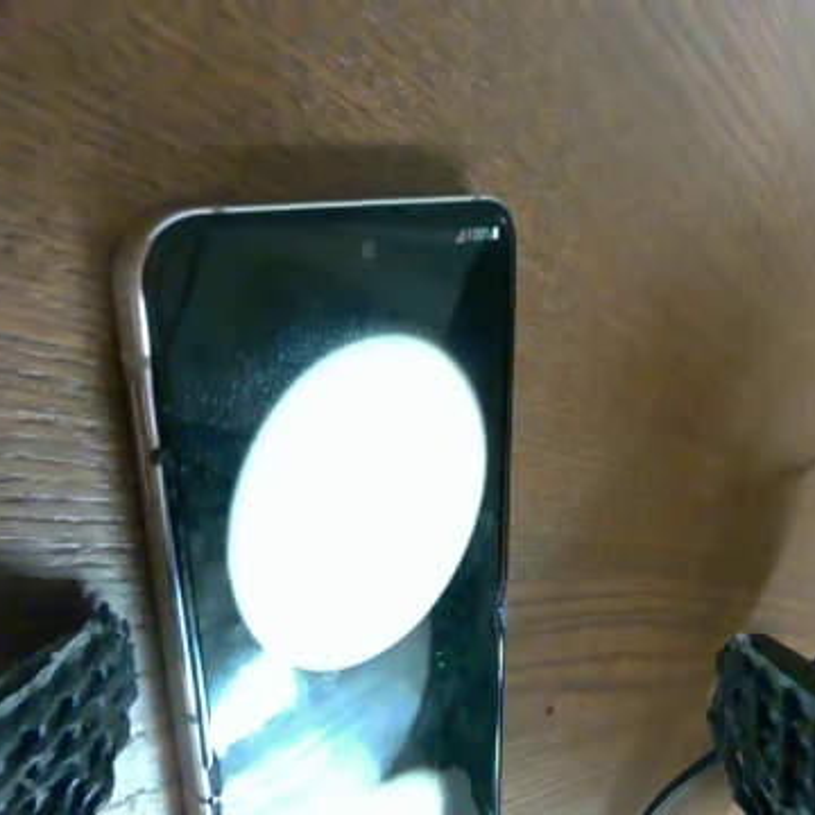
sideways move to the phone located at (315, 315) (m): left by 0.016
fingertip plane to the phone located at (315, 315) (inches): 1.2
